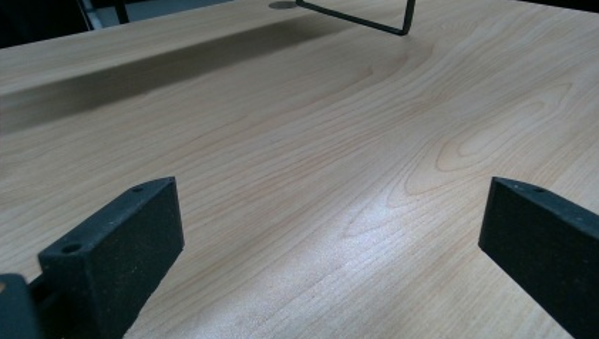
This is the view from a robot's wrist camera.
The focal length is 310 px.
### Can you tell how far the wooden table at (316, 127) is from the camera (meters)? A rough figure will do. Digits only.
0.32

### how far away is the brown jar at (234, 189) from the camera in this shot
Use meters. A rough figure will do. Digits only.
Not in frame.

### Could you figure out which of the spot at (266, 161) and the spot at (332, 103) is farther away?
spot at (332, 103)

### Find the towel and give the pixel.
Not in frame.

